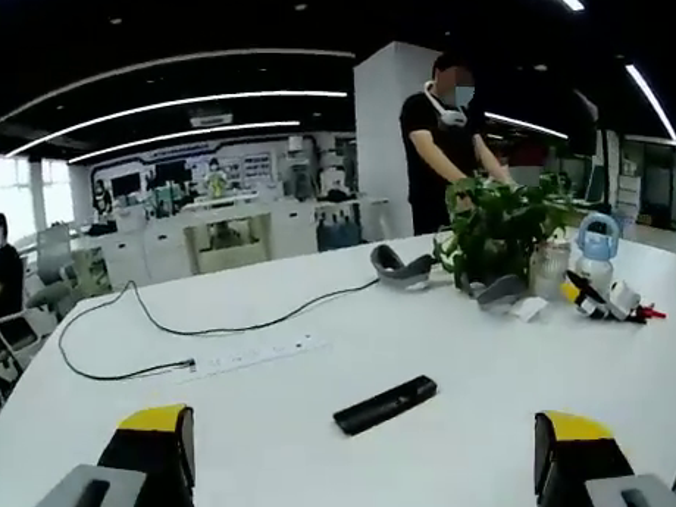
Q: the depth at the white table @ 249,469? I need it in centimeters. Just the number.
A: 28.5
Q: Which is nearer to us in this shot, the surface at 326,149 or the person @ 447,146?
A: person @ 447,146
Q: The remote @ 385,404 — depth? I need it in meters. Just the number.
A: 0.365
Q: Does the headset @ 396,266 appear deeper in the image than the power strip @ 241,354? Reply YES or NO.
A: YES
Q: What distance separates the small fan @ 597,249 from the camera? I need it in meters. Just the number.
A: 0.551
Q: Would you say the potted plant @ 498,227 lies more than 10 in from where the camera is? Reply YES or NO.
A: YES
